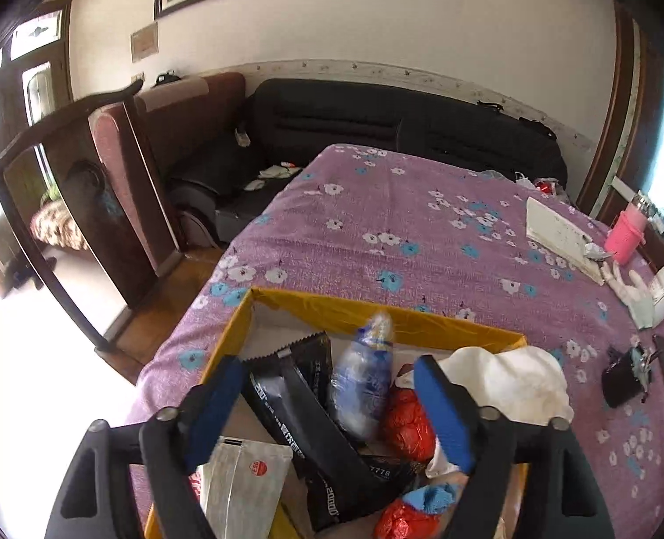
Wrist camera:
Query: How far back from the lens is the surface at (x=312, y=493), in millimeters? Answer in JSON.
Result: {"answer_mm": 108}
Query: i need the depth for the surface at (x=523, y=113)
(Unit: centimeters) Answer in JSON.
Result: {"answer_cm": 111.0}
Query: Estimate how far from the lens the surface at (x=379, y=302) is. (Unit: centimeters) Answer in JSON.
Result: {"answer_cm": 23.6}
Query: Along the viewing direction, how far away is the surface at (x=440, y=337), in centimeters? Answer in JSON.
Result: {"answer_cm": 19.2}
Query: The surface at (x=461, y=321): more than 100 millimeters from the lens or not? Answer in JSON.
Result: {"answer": true}
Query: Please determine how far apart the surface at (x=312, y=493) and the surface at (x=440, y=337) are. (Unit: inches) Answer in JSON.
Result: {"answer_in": 5.6}
